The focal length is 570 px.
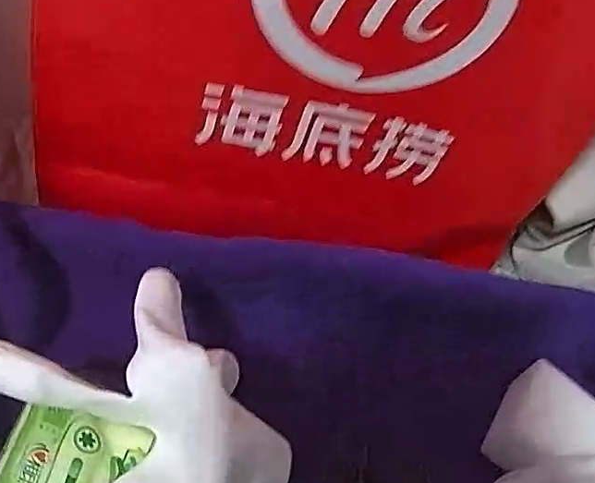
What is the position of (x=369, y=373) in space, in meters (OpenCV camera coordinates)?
(0.032, 0.059, 0.249)

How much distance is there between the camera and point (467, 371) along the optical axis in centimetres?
26.3

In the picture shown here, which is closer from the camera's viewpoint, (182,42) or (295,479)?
(182,42)

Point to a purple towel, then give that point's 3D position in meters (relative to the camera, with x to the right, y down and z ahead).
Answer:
(387, 356), at (0.042, 0.053, 0.257)

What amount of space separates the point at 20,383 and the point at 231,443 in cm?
6.7

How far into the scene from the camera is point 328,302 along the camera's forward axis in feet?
0.83

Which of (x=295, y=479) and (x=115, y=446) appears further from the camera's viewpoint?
(x=295, y=479)

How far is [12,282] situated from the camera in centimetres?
19.8

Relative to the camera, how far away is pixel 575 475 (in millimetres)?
198

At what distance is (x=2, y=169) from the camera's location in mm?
228

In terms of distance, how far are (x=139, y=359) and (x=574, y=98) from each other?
7.27 inches

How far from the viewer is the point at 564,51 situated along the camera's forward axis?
185 millimetres

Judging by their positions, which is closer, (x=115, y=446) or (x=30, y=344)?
(x=115, y=446)

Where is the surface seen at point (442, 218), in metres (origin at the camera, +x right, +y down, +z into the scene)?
(0.064, -0.011, 0.248)

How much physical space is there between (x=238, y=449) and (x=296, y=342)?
94 millimetres

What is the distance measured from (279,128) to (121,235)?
0.08 m

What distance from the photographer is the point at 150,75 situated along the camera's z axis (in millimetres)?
189

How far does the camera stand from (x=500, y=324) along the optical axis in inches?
10.73
